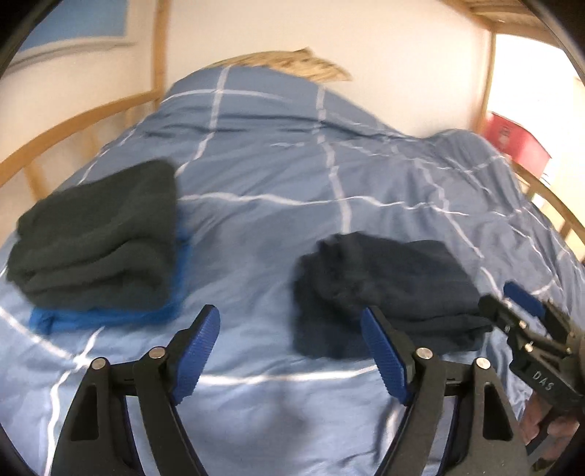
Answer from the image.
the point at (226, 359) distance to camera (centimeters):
18
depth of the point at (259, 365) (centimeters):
18
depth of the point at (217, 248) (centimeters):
29
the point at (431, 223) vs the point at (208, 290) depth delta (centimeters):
14
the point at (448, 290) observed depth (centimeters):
21
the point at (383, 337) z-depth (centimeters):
8
